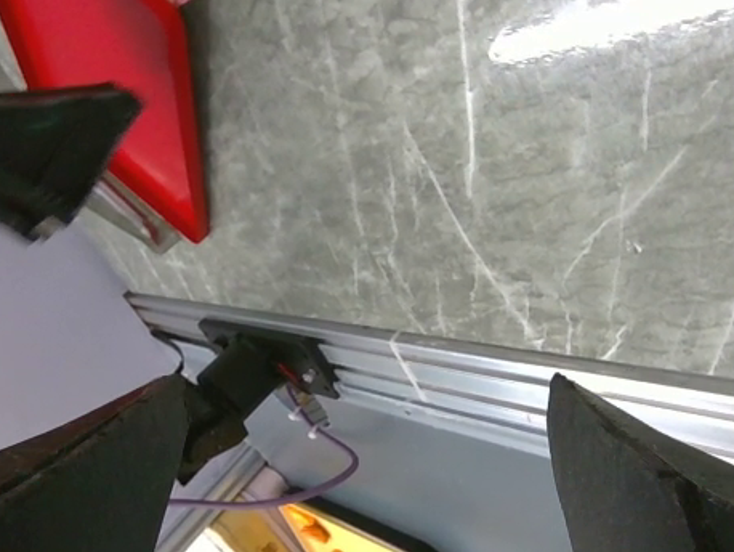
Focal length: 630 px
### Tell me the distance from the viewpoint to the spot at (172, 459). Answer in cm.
The spot at (172, 459) sits about 13.9 cm away.

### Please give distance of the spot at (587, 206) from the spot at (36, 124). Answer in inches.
I get 10.9 in.

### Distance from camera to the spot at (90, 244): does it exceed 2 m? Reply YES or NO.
NO

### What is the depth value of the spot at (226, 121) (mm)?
Depth: 410 mm.

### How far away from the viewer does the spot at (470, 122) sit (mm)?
284 mm from the camera.

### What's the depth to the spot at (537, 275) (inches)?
About 12.5 in.

